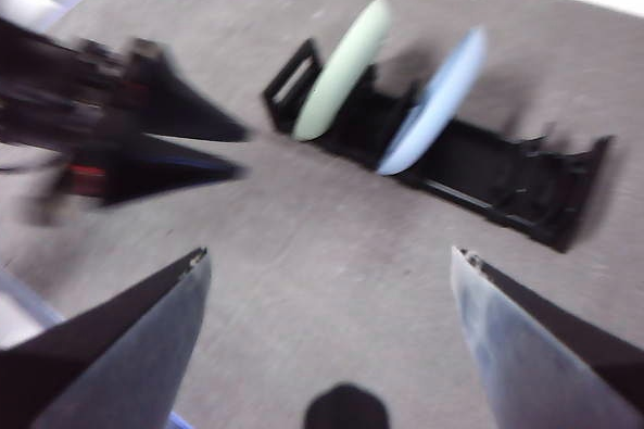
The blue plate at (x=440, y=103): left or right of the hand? Right, no doubt.
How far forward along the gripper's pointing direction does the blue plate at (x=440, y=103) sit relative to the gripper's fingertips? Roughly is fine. 360 millimeters more.
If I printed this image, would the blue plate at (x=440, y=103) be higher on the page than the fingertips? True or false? True.
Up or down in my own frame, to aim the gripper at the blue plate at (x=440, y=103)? Move the gripper down.
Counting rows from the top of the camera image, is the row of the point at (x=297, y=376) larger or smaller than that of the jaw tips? The row number is larger for the point at (x=297, y=376).
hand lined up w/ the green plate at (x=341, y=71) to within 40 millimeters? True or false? True.
